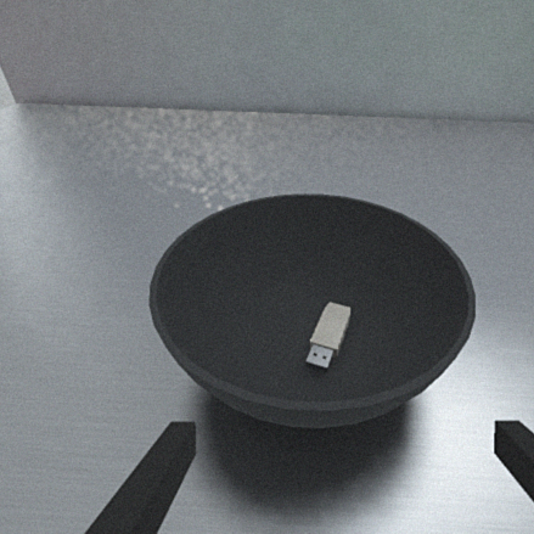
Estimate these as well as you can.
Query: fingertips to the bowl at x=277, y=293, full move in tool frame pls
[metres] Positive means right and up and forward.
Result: [-0.031, 0.014, 0.134]
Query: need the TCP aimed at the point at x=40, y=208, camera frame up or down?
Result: up
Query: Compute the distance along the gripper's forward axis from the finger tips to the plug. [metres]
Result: 0.097
